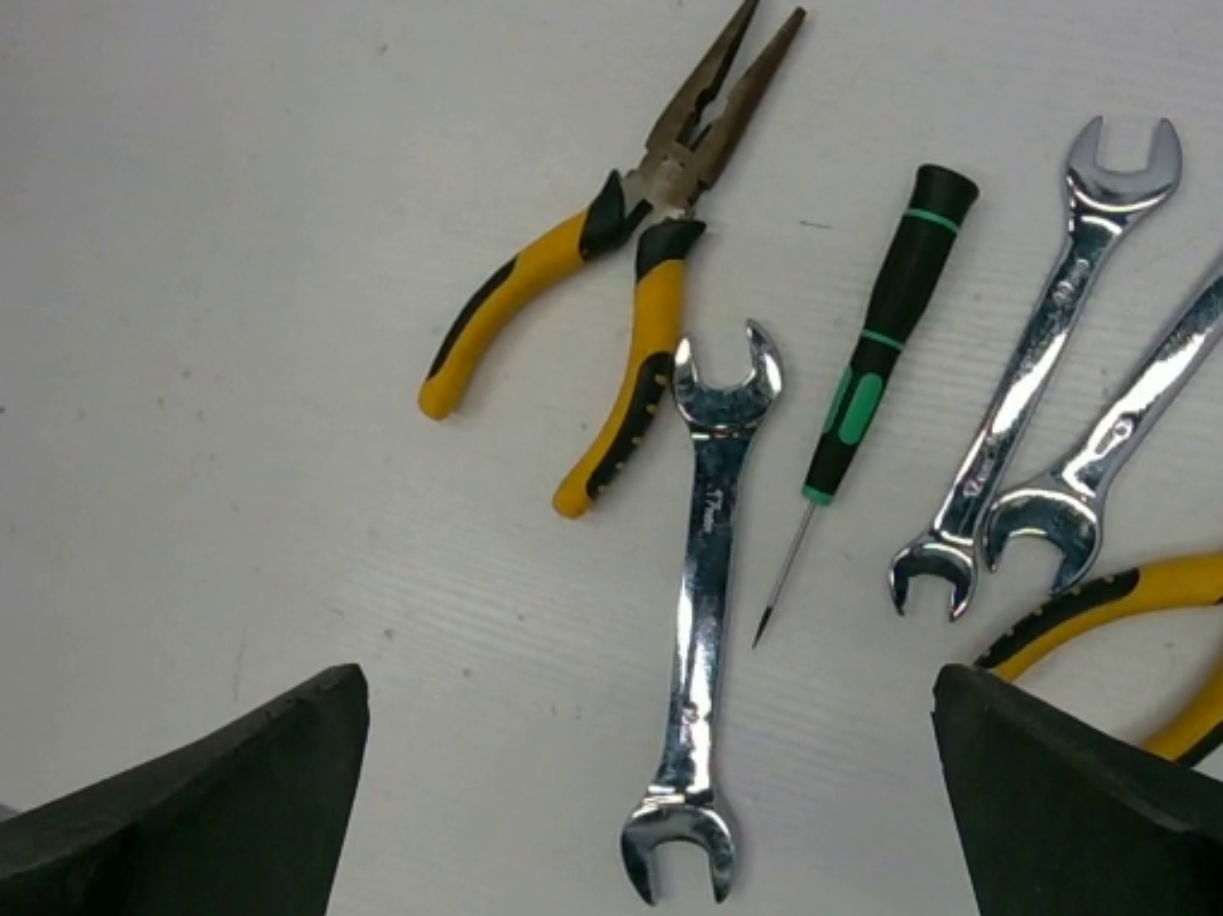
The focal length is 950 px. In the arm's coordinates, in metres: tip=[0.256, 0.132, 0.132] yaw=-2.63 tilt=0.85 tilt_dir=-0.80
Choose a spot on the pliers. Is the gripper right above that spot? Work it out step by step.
Pliers: pixel (685, 159)
Spot straight below the gripper: (781, 607)
Gap right in the picture ≈ -0.025 m
Gap up in the picture ≈ 0.132 m
Picture right, in the arm's axes = (cos(yaw), sin(yaw)) = (cos(-2.63), sin(-2.63)) = (-0.872, -0.490)
Picture up, in the arm's axes = (-sin(yaw), cos(yaw)) = (0.490, -0.872)
Move = gap right × picture right + gap up × picture up = -0.025 × (-0.872, -0.490) + 0.132 × (0.490, -0.872) = (0.086, -0.103) m
Goal = tip + move = (0.256, 0.132) + (0.086, -0.103) = (0.342, 0.029) m
Distance to move = √(0.086² + (-0.103)²) = 0.134 m
Lined up (within 0.02 m)? 0.134 ≥ 0.02, so no
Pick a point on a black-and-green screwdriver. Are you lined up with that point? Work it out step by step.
Black-and-green screwdriver: pixel (943, 195)
Spot straight below the gripper: (781, 607)
Gap right in the picture ≈ 0.048 m
Gap up in the picture ≈ 0.114 m
Picture right, in the arm's axes = (cos(yaw), sin(yaw)) = (cos(-2.63), sin(-2.63)) = (-0.872, -0.490)
Picture up, in the arm's axes = (-sin(yaw), cos(yaw)) = (0.490, -0.872)
Move = gap right × picture right + gap up × picture up = 0.048 × (-0.872, -0.490) + 0.114 × (0.490, -0.872) = (0.014, -0.123) m
Goal = tip + move = (0.256, 0.132) + (0.014, -0.123) = (0.270, 0.009) m
Distance to move = √(0.014² + (-0.123)²) = 0.124 m
Lined up (within 0.02 m)? 0.124 ≥ 0.02, so no
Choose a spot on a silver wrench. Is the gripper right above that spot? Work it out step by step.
Silver wrench: pixel (1108, 200)
Spot straight below the gripper: (781, 607)
Gap right in the picture ≈ 0.091 m
Gap up in the picture ≈ 0.114 m
Picture right, in the arm's axes = (cos(yaw), sin(yaw)) = (cos(-2.63), sin(-2.63)) = (-0.872, -0.490)
Picture up, in the arm's axes = (-sin(yaw), cos(yaw)) = (0.490, -0.872)
Move = gap right × picture right + gap up × picture up = 0.091 × (-0.872, -0.490) + 0.114 × (0.490, -0.872) = (-0.023, -0.144) m
Goal = tip + move = (0.256, 0.132) + (-0.023, -0.144) = (0.233, -0.012) m
Distance to move = √((-0.023)² + (-0.144)²) = 0.146 m
Lined up (within 0.02 m)? 0.146 ≥ 0.02, so no
